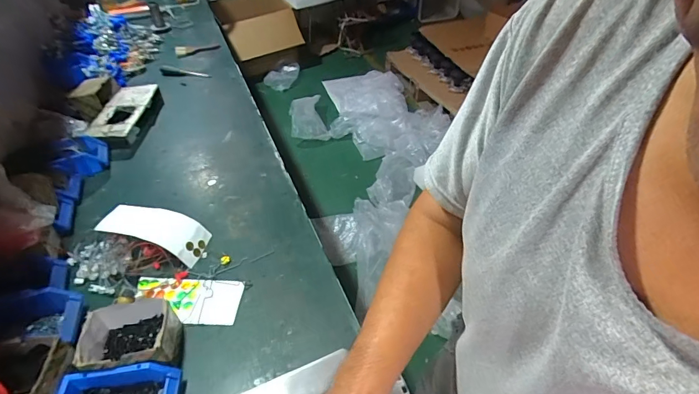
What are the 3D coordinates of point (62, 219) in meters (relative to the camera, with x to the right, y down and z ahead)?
(-0.750, 0.059, 1.000)

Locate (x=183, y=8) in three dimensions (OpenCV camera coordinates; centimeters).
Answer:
(-105.9, -120.4, 244.5)

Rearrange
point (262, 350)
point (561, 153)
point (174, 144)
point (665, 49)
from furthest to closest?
point (174, 144) → point (262, 350) → point (561, 153) → point (665, 49)

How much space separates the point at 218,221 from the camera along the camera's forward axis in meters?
1.008

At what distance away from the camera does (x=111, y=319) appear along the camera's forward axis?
0.754 m

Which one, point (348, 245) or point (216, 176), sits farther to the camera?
point (348, 245)

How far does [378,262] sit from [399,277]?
126.0cm

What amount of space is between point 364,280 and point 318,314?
0.797 metres

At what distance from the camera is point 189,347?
0.761 m

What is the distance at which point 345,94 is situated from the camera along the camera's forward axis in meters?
2.679

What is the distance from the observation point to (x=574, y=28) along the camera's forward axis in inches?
8.36

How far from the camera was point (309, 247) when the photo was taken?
3.110 ft

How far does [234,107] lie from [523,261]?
1.432 metres

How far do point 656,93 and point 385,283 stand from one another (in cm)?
28.3

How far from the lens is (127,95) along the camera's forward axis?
57.57 inches

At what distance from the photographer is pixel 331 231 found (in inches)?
73.54

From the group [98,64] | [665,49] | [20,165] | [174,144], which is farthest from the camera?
[98,64]

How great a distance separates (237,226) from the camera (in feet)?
3.276

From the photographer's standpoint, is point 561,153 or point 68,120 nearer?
point 561,153

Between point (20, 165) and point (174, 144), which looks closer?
point (20, 165)

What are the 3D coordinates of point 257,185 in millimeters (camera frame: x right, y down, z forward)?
(-268, -33, 1112)

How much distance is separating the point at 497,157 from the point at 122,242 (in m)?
0.927

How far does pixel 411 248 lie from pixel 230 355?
52.0 cm
